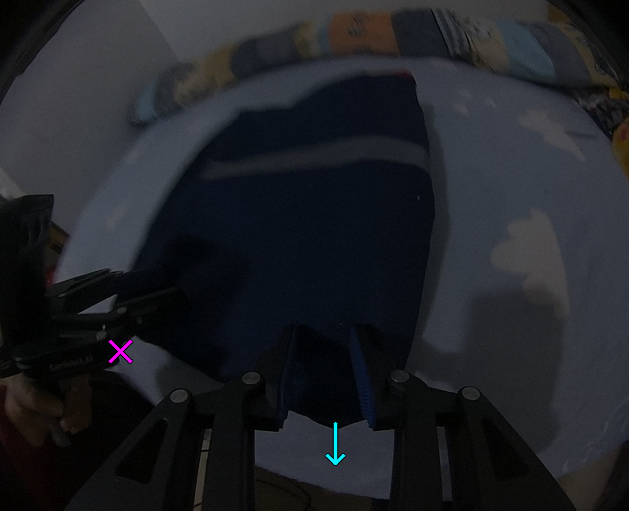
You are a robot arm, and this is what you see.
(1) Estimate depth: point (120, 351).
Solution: Somewhere near 24.0 centimeters.
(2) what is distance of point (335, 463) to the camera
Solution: Depth: 13.9 centimeters.
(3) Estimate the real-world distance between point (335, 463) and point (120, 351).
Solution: It's about 30.8 centimeters.
